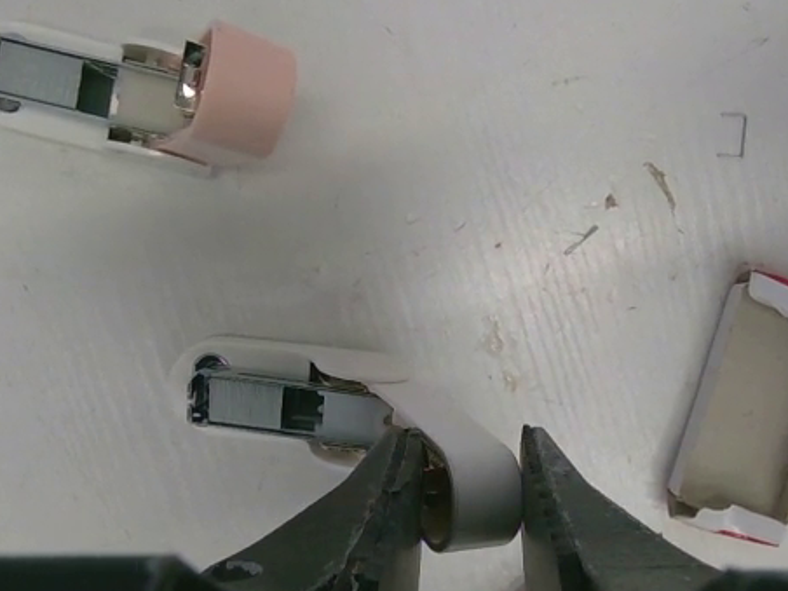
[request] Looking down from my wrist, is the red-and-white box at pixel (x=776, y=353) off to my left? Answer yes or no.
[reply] No.
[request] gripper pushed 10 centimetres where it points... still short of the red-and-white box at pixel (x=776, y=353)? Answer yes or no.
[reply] No.
